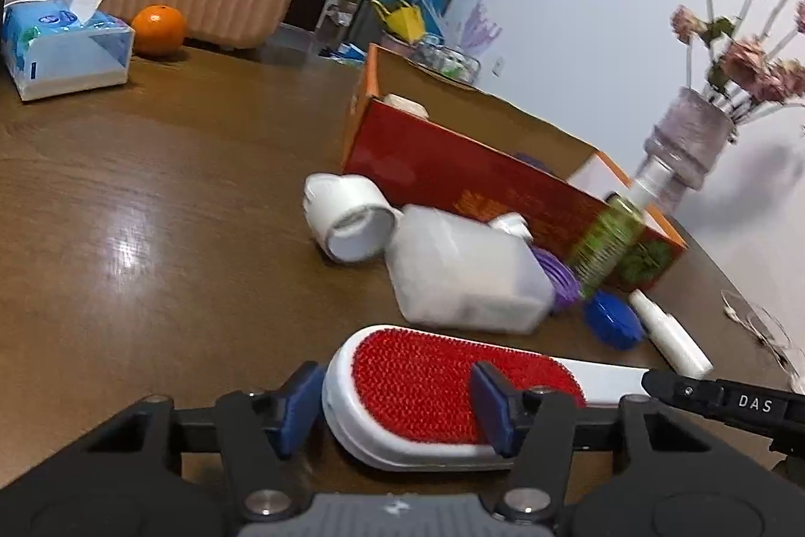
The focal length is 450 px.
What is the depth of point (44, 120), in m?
0.23
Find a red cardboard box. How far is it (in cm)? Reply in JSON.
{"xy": [468, 162], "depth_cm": 30.9}
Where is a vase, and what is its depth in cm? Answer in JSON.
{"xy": [690, 138], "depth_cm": 61.5}
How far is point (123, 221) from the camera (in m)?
0.20
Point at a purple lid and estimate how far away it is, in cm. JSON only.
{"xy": [564, 293], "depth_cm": 29.7}
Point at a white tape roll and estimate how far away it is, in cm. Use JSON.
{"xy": [353, 221], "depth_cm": 25.1}
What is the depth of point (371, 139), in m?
0.30
